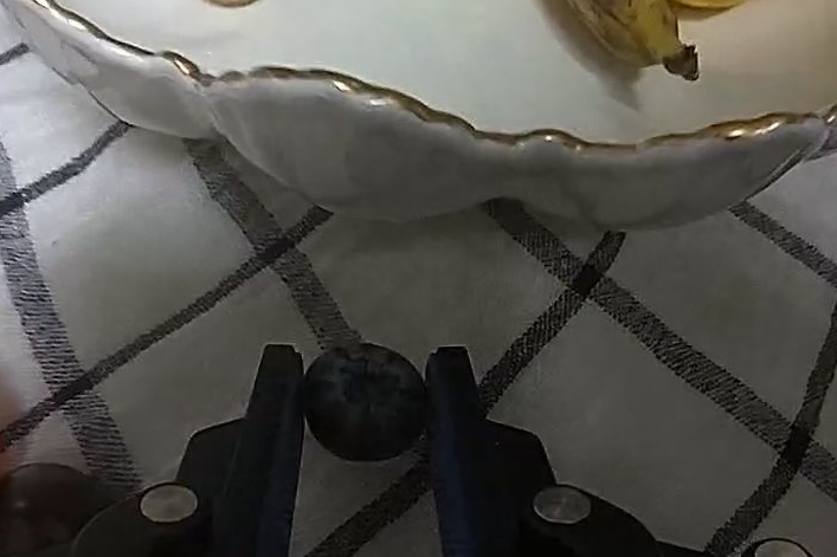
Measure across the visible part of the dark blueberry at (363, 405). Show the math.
True span ~ 2.1 cm
Endpoints: (363, 342), (363, 462)
Span in pixels = 462 - 342 = 120 px
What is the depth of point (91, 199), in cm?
17.1
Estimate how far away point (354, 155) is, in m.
0.11
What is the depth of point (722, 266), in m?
0.16
